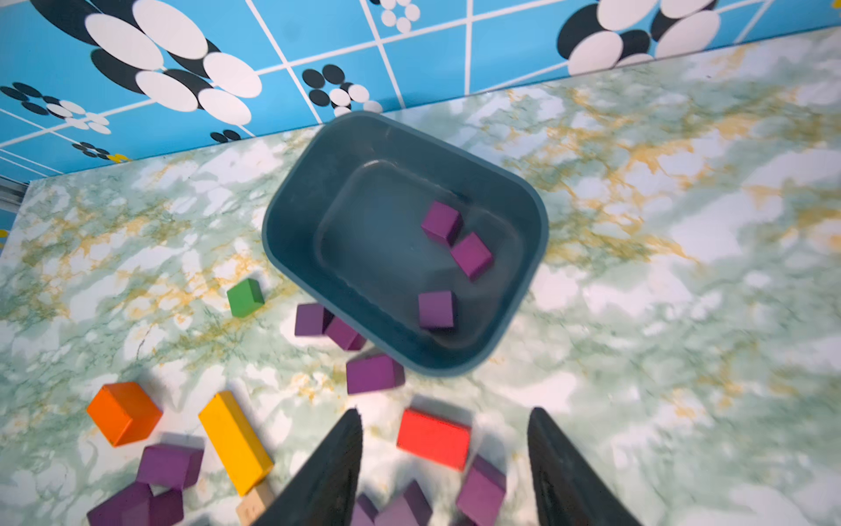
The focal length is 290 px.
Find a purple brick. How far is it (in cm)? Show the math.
Position in the image: (171, 463)
Edge pixels: (141, 459), (198, 471)
Apparent span = √((198 - 141)² + (471 - 459)²) = 58 px
Physical span ≈ 5.8 cm
Depth = focal length · physical span / apparent span = 290 · 5.8 / 58 = 29.0 cm
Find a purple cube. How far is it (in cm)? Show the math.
Position in the image: (442, 223)
Edge pixels: (434, 240), (450, 207)
Apparent span = √((450 - 434)² + (240 - 207)²) = 37 px
Physical span ≈ 3.3 cm
Depth = focal length · physical span / apparent span = 290 · 3.3 / 37 = 25.9 cm
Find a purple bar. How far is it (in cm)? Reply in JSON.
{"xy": [375, 373], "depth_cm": 26.5}
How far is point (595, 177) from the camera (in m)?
0.297
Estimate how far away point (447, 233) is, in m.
0.275
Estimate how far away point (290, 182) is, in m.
0.288
